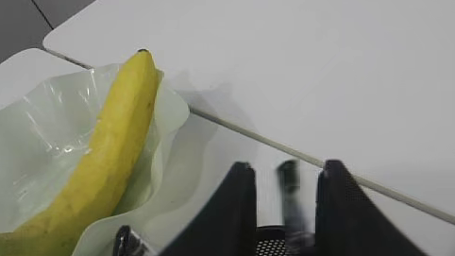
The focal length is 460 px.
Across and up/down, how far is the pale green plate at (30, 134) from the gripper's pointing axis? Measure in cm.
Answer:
left by 22.8 centimetres, down by 15.3 centimetres
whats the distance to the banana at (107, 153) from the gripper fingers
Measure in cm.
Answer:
28.6 centimetres
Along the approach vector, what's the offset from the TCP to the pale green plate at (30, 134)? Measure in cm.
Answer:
27.8 centimetres
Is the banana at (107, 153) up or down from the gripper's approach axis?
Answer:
down
